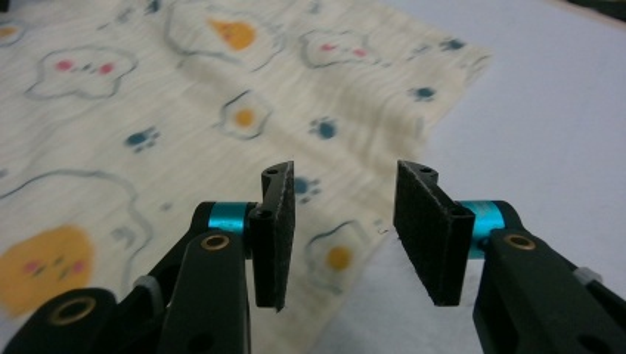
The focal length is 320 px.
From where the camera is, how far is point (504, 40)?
23.5 cm

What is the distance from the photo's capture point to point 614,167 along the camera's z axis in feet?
0.558

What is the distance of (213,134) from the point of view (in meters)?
0.165

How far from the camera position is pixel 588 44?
239mm

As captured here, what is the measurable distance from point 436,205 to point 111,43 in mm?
223

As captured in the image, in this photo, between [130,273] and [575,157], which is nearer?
[130,273]

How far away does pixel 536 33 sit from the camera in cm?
24.4

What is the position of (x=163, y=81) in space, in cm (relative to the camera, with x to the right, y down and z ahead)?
(-8.7, -5.5, 18.6)

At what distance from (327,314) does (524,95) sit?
0.601 ft

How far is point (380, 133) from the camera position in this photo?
0.568 ft

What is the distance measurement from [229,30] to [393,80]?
0.383 feet

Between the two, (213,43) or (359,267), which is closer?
(359,267)

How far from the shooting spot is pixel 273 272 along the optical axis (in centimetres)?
7.5

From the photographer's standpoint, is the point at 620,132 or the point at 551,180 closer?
the point at 551,180

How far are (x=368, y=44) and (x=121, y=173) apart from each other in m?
0.171

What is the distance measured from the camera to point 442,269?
3.02 inches

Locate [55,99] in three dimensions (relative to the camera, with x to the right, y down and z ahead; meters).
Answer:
(-0.140, -0.042, 0.173)

